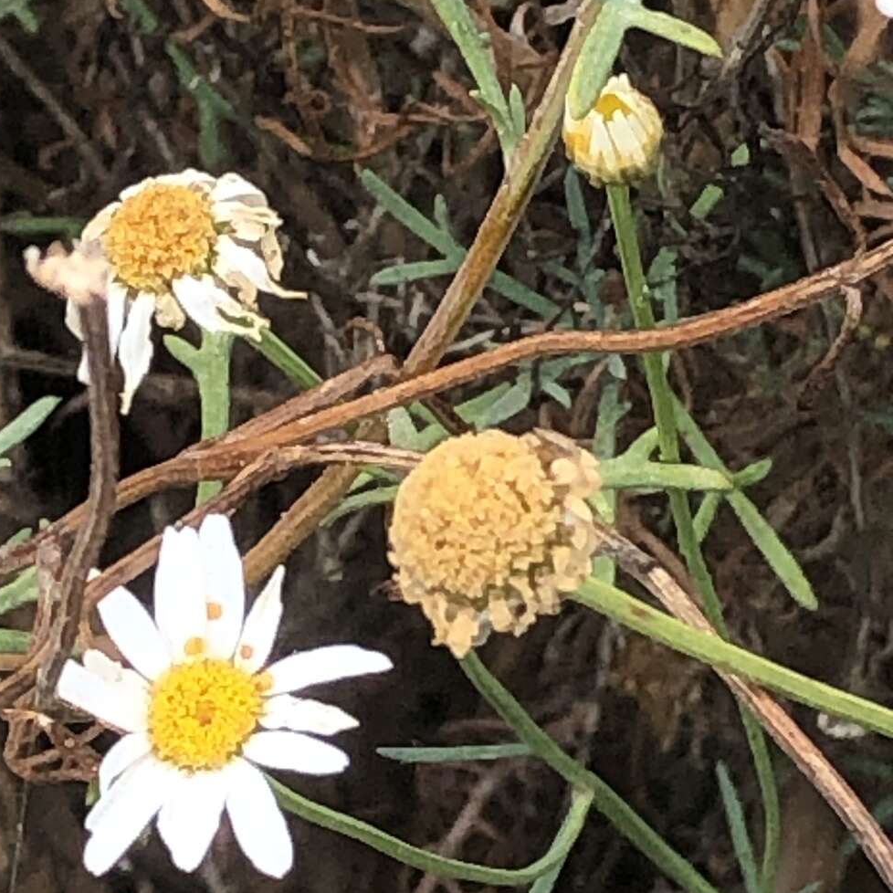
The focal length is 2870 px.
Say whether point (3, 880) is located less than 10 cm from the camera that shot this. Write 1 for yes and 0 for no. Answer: 0
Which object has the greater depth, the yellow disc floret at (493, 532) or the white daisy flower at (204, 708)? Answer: The white daisy flower
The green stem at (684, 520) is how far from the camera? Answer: 19 cm
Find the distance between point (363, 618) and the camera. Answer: 26 cm
